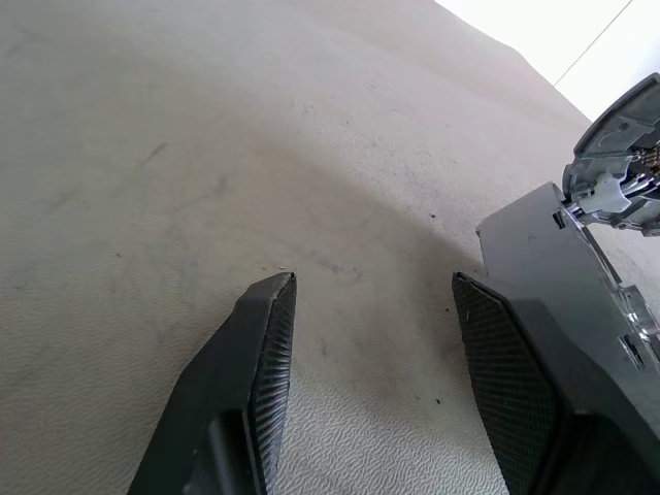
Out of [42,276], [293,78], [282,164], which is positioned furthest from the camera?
[293,78]

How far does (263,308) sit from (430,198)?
0.124 m

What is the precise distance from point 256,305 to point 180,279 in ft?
0.096

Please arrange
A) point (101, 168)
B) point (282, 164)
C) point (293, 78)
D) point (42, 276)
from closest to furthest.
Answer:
point (42, 276) → point (101, 168) → point (282, 164) → point (293, 78)

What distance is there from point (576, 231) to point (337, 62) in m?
0.185

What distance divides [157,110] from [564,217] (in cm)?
13.9

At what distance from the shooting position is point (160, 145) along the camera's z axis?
0.429 ft

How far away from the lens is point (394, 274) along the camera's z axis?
0.456 ft

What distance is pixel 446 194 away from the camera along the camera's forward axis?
196 millimetres

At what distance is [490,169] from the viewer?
244 millimetres

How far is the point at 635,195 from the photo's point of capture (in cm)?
12.5

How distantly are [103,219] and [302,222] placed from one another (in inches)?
2.32

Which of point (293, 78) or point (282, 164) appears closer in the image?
point (282, 164)

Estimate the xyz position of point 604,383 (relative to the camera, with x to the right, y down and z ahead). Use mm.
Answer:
(43, 21, 62)

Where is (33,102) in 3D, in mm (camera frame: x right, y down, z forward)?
(-89, -45, 120)

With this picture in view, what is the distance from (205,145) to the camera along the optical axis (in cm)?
13.9

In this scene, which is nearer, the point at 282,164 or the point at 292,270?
the point at 292,270

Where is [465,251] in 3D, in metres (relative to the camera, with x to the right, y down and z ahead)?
(0.057, 0.000, 0.169)

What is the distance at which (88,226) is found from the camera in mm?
102

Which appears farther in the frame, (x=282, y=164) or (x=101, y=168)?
(x=282, y=164)

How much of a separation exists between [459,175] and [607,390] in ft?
0.558

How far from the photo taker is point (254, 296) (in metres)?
0.092

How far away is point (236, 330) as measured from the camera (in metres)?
0.077
